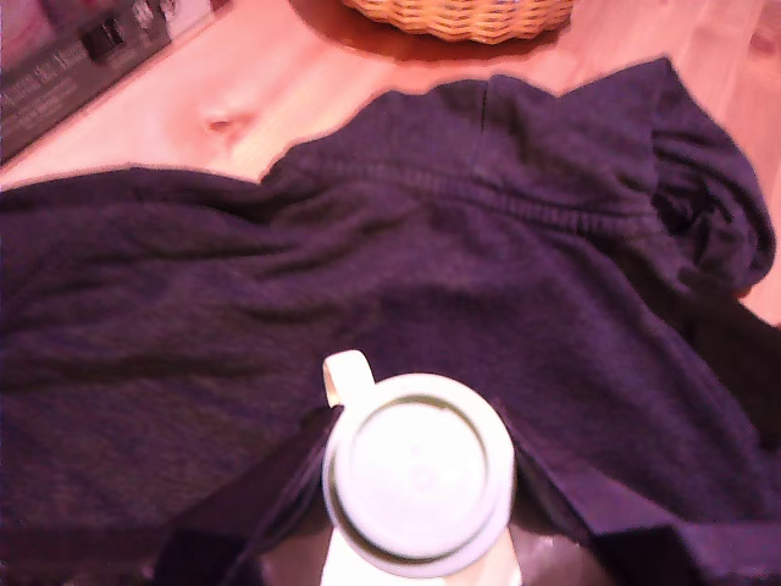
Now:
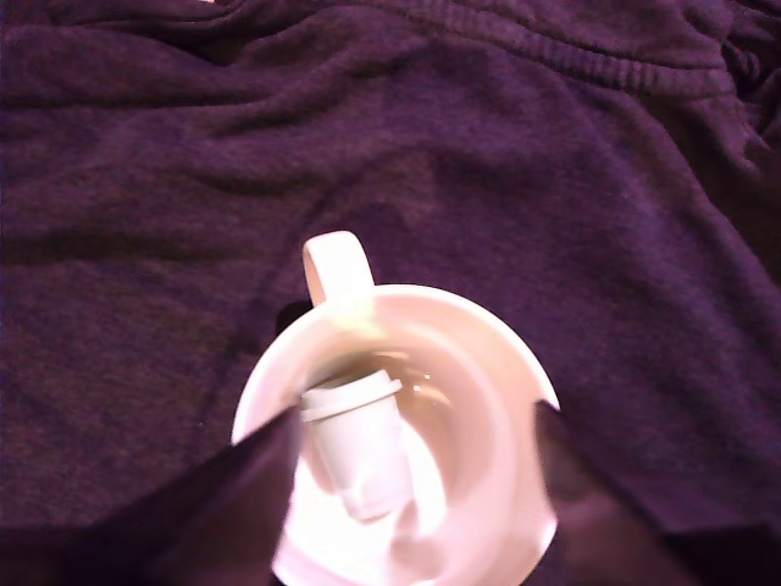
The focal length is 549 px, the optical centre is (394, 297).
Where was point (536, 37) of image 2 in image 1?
[503, 197]
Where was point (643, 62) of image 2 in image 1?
[589, 213]
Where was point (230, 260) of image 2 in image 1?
[265, 375]
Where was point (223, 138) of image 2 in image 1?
[263, 280]
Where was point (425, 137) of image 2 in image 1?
[419, 274]
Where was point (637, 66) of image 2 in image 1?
[584, 216]
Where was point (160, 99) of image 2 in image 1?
[215, 252]
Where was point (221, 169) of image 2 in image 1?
[261, 304]
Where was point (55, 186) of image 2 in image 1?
[134, 321]
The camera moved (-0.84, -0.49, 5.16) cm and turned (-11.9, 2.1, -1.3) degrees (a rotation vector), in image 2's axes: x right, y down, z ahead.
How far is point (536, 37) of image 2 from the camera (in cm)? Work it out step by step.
In image 1: (503, 197)
Lens distortion: small
With the camera's turn undone = (503, 197) rotated by (11.9, -2.1, 1.3) degrees = (492, 76)
Disparity in x = 492 - 536 = -44 px
Pixels from centre = 492 - 394 = 98 px
Depth = (focal length * move right - pixels from centre * move ahead) / disparity = (549 * (-0.84) - 98 * 5.16) / (-44) = (-461.16 - 505.68) / (-44) = -966.84 / (-44) = 22.0 cm
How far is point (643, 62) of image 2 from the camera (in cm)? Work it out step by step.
In image 1: (589, 213)
Lens distortion: small
With the camera's turn undone = (589, 213) rotated by (11.9, -2.1, 1.3) degrees = (580, 97)
Disparity in x = 580 - 643 = -63 px
Pixels from centre = 580 - 394 = 186 px
Depth = (focal length * move right - pixels from centre * move ahead) / disparity = (549 * (-0.84) - 186 * 5.16) / (-63) = (-461.16 - 959.76) / (-63) = -1420.92 / (-63) = 22.6 cm
